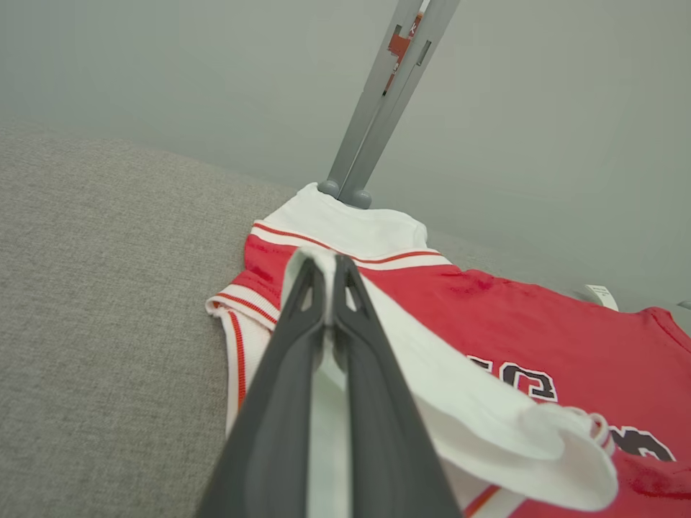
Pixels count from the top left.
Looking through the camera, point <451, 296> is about 26.1 centimeters away.
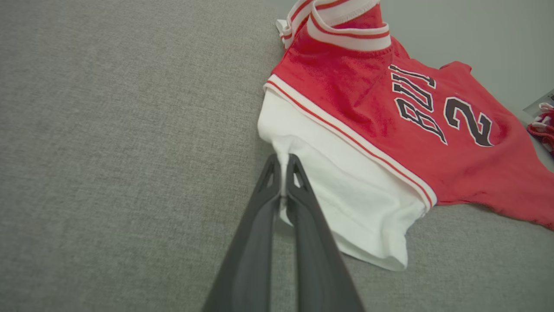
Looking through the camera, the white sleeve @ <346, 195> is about 14.4 centimeters away.
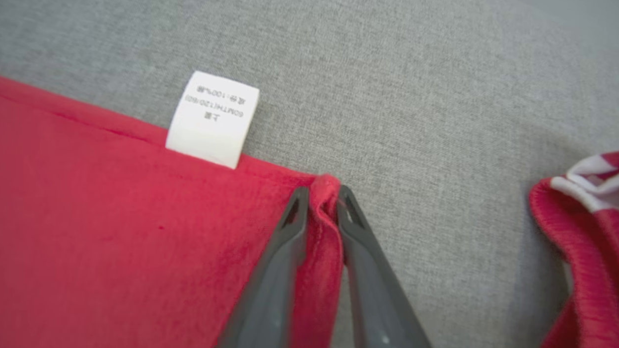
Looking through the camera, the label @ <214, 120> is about 8.9 centimeters away.
